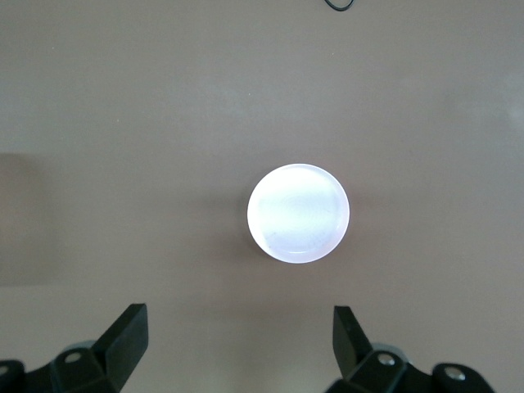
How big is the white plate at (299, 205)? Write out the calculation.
True size ≈ 18.5 cm
Opposite edges: (247, 213), (349, 213)
Size in the image = 349 − 247 = 102 px
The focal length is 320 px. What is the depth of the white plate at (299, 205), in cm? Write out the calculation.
Distance = focal length × true size / size in the image = 320 × 18.5 / 102 = 58.0 cm
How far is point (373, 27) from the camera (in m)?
0.540
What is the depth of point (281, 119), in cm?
56.7
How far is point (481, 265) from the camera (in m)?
0.608
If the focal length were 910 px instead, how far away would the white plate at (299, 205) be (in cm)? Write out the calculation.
Distance = focal length × true size / size in the image = 910 × 18.5 / 102 = 165.0 cm
